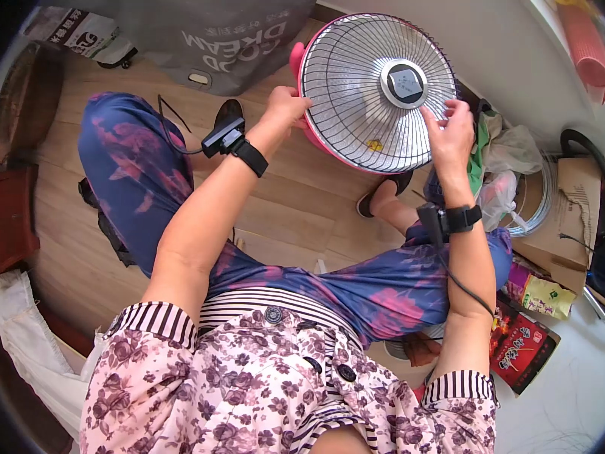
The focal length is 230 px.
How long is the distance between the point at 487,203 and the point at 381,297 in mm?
486

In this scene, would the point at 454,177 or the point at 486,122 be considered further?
the point at 486,122

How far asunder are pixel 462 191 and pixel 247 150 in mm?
298

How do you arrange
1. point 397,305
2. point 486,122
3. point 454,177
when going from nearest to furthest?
point 454,177
point 397,305
point 486,122

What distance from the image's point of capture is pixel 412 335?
686 millimetres

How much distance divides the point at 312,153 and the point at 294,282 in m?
0.466

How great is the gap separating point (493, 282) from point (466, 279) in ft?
0.189

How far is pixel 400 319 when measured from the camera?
1.227 ft

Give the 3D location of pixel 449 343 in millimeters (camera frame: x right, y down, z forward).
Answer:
(204, 166, 250)

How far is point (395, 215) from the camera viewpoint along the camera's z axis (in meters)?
0.588

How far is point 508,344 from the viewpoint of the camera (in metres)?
0.697

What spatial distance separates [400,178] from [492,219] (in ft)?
1.080

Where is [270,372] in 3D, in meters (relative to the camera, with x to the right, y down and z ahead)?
(-0.027, 0.118, 0.162)

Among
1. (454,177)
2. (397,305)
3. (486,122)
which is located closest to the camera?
(454,177)

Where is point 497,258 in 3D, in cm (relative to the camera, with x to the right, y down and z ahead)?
(34.3, 5.7, 30.1)

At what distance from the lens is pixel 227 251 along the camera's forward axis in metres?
0.382

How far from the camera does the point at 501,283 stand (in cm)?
30.6

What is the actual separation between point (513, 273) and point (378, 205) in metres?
0.841

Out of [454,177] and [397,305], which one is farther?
[397,305]

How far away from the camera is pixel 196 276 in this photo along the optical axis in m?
0.271

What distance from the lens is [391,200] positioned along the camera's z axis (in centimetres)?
61.9

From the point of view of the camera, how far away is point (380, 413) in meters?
0.162
